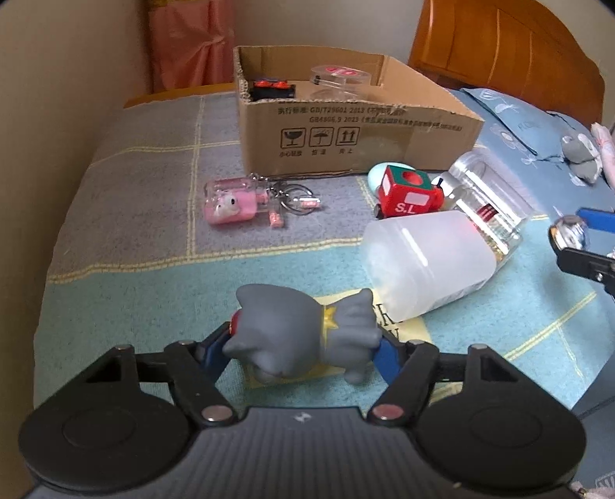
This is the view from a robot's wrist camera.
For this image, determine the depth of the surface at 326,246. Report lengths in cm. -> 21.8
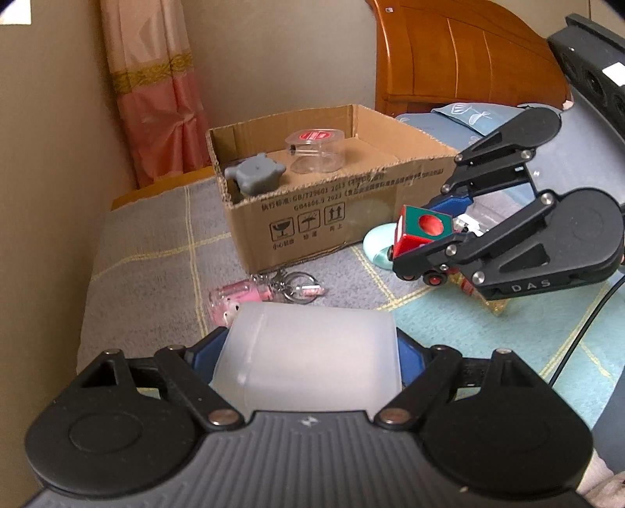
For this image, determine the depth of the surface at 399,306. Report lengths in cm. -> 23.3
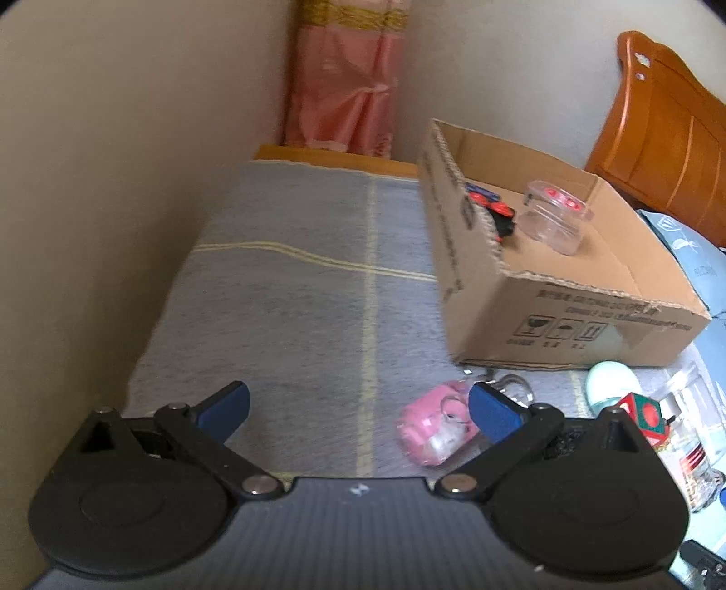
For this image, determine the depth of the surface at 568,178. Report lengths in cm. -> 34.6
